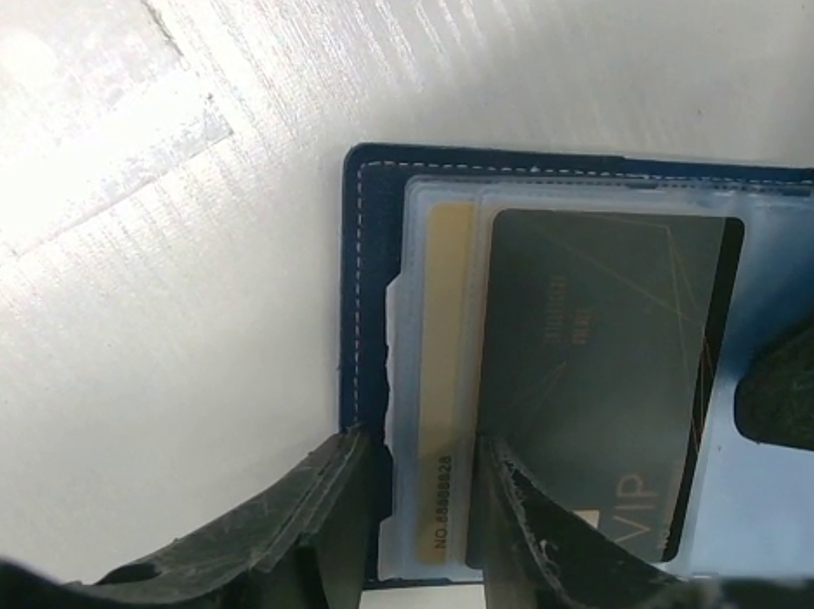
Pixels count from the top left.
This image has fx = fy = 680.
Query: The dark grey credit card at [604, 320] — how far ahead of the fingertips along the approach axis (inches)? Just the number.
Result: 0.7
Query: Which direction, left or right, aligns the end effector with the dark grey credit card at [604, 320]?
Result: right
